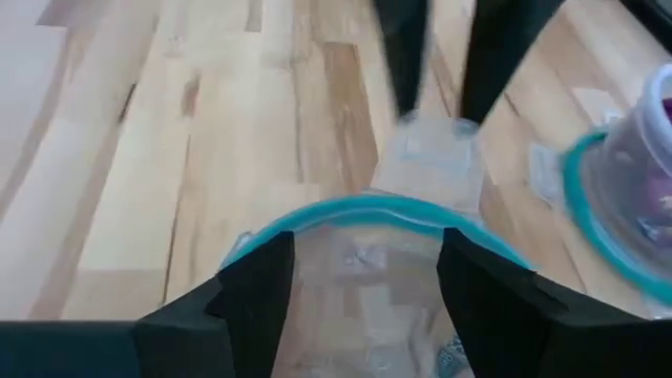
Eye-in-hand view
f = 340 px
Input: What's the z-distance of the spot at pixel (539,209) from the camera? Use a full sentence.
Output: Seen from the camera, the spot at pixel (539,209) lies at a depth of 22.0 cm.
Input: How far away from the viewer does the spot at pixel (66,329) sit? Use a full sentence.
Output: The spot at pixel (66,329) lies at roughly 3.4 cm from the camera.
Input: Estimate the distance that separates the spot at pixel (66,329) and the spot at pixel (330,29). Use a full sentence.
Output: The vector from the spot at pixel (66,329) to the spot at pixel (330,29) has a length of 27.4 cm.
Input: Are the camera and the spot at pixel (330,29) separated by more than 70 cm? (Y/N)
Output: N.
